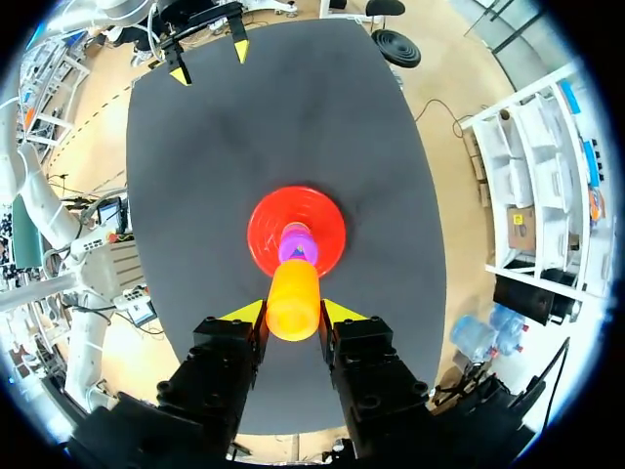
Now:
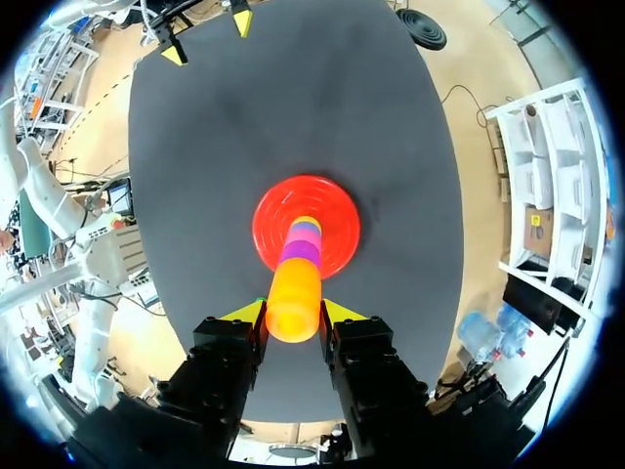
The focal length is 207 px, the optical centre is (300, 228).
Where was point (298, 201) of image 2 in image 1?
[288, 210]
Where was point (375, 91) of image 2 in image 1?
[354, 109]
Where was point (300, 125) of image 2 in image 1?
[288, 142]
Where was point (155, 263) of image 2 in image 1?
[151, 275]
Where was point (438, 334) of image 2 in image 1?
[430, 330]
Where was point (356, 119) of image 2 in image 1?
[338, 135]
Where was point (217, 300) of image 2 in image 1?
[213, 309]
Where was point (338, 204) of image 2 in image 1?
[324, 211]
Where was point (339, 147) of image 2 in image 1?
[323, 160]
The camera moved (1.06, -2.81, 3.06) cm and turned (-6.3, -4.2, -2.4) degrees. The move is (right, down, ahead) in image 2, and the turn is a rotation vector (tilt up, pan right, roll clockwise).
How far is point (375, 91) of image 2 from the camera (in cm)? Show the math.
Match in image 1: (354, 109)
Lens distortion: too large to triangulate
Estimated depth ≈ 28.3 cm
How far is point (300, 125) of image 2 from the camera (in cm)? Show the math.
Match in image 1: (288, 142)
Lens distortion: too large to triangulate
Estimated depth ≈ 30.8 cm
